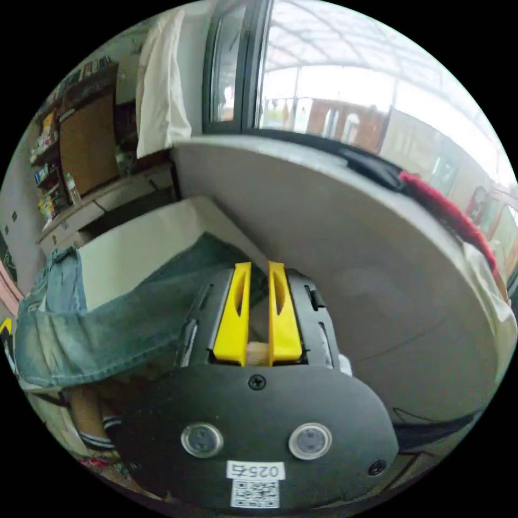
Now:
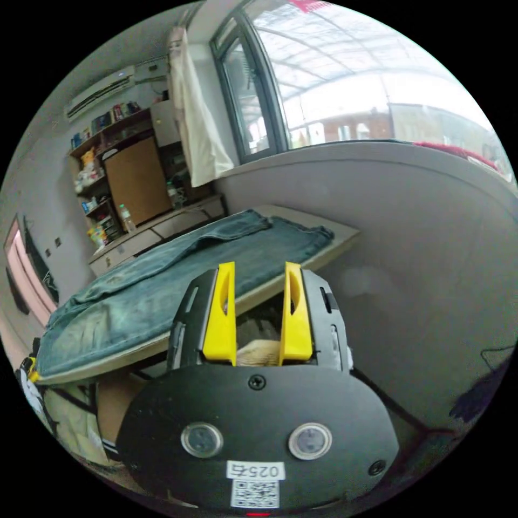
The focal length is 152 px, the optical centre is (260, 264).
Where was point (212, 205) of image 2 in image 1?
[160, 175]
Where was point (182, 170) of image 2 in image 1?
[133, 133]
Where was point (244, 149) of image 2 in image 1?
[210, 113]
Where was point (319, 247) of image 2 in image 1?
hidden
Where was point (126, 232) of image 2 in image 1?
[71, 204]
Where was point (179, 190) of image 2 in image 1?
[129, 154]
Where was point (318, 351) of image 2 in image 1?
on the gripper
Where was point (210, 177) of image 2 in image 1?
[159, 145]
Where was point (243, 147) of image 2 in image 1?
[210, 110]
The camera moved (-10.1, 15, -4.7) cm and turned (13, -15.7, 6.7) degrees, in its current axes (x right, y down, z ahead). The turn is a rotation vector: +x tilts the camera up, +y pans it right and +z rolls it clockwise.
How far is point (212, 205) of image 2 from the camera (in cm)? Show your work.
Match in image 1: (160, 175)
Lens distortion: too large to triangulate
Depth by eye ≈ 118.3 cm
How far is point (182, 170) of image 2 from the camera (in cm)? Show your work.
Match in image 1: (133, 133)
Lens distortion: too large to triangulate
Depth by eye ≈ 110.9 cm
